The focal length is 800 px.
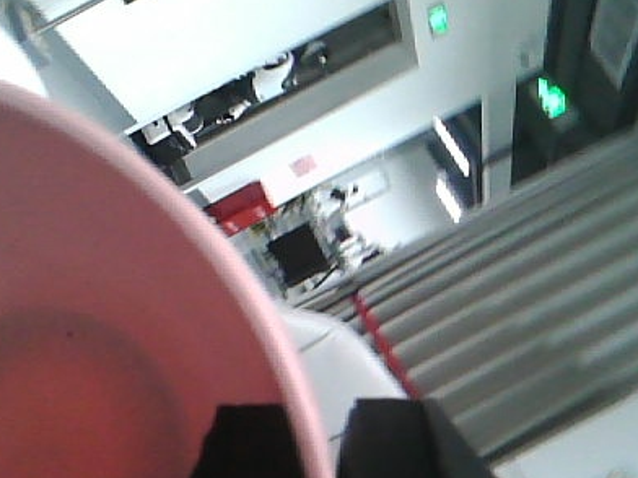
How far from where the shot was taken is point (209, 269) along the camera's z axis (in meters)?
0.129

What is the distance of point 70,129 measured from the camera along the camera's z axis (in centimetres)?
11.3

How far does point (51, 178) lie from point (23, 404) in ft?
0.168

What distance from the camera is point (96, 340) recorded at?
15.8cm

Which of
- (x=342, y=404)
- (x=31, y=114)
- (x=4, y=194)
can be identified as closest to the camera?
(x=31, y=114)

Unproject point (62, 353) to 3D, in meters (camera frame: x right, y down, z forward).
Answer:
(-0.051, 0.023, 0.158)

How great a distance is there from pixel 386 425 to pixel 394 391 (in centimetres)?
110.2

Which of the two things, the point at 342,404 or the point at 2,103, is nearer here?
the point at 2,103

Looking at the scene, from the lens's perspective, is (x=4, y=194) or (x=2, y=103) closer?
(x=2, y=103)

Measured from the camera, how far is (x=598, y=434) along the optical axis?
109.38 inches

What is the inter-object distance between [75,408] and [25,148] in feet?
0.188

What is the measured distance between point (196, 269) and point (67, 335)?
0.041 metres

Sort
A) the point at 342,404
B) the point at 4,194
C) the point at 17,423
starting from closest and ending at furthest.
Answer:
the point at 4,194 → the point at 17,423 → the point at 342,404

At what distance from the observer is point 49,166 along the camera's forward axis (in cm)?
13.0

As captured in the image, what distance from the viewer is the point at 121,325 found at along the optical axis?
0.513 feet

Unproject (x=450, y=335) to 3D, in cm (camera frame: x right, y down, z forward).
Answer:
(61.2, 45.2, 374.3)

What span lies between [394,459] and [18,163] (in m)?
0.077

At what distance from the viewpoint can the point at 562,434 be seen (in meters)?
2.804

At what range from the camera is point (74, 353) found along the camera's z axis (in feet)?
0.520

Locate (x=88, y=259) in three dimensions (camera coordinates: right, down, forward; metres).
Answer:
(-0.043, 0.004, 0.148)

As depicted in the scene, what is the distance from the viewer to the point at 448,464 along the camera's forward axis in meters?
0.096
